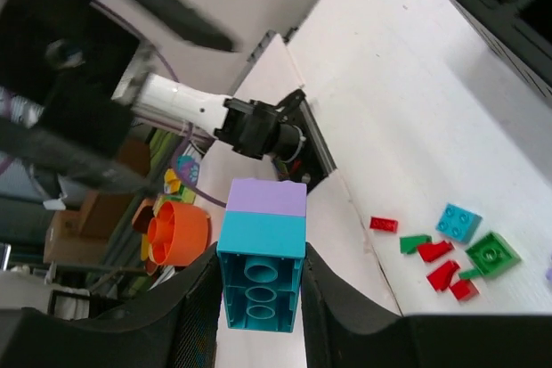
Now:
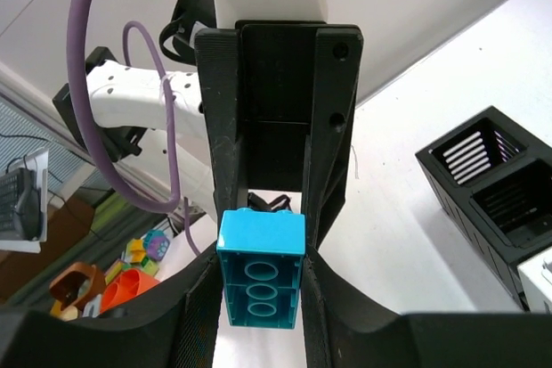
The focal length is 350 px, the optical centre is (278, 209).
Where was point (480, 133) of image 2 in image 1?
out of view
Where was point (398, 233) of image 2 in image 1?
[431, 96]
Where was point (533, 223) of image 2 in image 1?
out of view
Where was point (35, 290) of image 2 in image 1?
[125, 227]
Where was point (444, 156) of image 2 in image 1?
out of view
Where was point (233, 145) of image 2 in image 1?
moved
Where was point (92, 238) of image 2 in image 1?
[154, 172]
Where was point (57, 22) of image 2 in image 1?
out of view
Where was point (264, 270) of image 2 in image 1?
moved
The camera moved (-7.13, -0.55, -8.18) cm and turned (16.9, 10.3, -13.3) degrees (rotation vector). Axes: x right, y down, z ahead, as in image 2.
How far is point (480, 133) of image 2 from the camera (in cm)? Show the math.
In image 1: out of view, so can't triangulate
Depth ≈ 43.8 cm
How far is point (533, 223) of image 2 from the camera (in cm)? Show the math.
In image 1: out of view, so can't triangulate
Depth ≈ 42.2 cm
